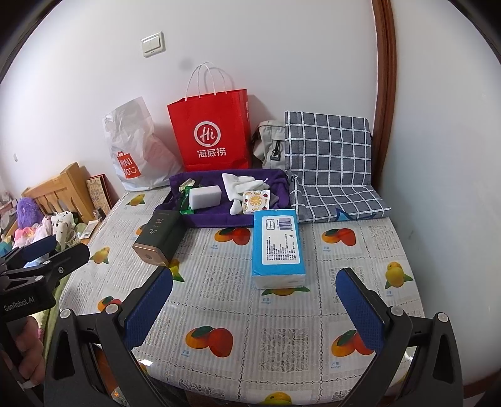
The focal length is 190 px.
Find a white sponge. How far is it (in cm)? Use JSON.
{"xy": [204, 197], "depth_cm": 48.2}
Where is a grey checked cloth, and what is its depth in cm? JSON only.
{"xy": [327, 149], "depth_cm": 49.4}
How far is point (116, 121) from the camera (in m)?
0.417
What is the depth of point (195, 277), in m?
0.367
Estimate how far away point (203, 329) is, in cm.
28.4
